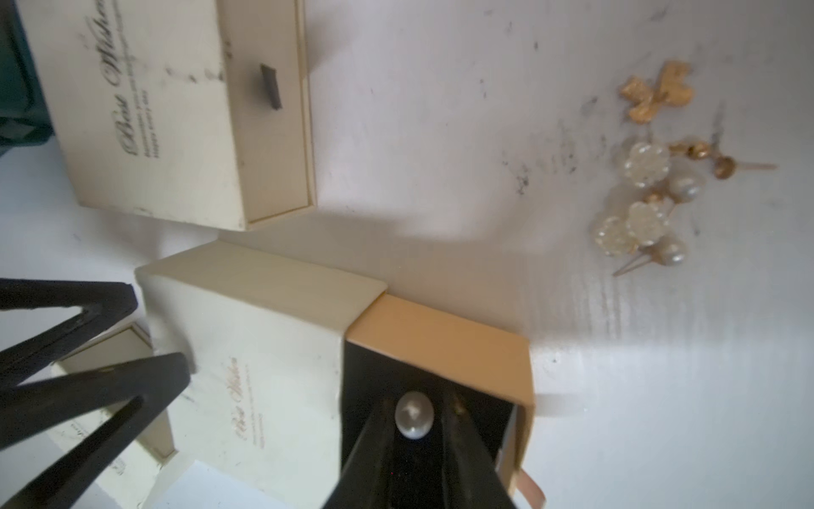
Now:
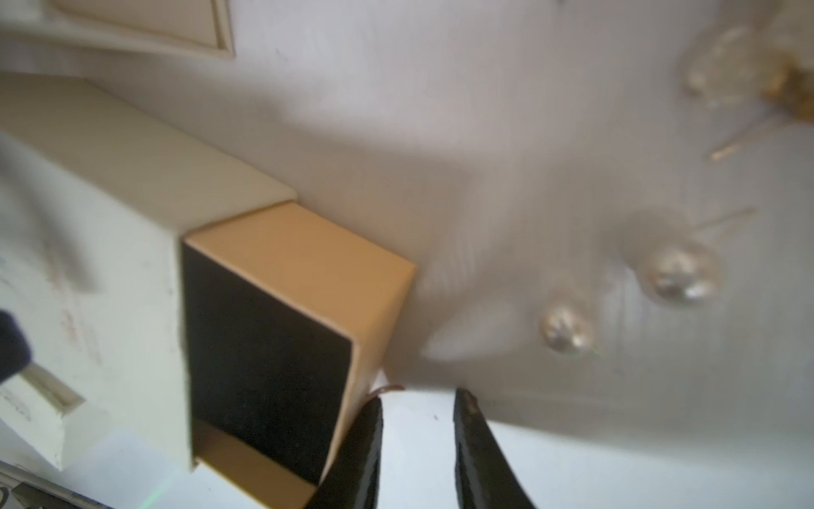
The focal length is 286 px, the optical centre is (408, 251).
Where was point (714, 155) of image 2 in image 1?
[613, 278]
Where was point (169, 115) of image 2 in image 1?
[267, 241]
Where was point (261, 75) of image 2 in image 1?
[337, 222]
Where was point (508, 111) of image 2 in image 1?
[494, 250]
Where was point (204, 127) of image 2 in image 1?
[292, 249]
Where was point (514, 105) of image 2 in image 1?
[497, 247]
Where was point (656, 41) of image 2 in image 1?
[572, 220]
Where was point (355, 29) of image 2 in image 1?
[399, 202]
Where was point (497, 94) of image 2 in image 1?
[487, 241]
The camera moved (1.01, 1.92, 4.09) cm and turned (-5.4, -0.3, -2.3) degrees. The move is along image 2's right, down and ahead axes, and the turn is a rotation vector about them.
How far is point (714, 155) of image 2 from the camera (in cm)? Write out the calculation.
Same point in image 1: (613, 278)
Lens distortion: small
Without the rotation = (613, 278) rotated by (5.4, 0.3, 2.3) degrees = (613, 259)
Disparity in y = 259 - 155 = 104 px
Pixels from centre = 259 - 251 = 8 px
Depth = (focal length * move down - pixels from centre * move ahead) / disparity = (286 * 1.92 - 8 * 4.09) / 104 = (549.12 - 32.72) / 104 = 516.4 / 104 = 5.0 cm
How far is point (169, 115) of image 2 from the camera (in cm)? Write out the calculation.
Same point in image 1: (267, 241)
Lens distortion: small, but non-square pixels can throw off triangulation
Depth by eye ≈ 8.5 cm
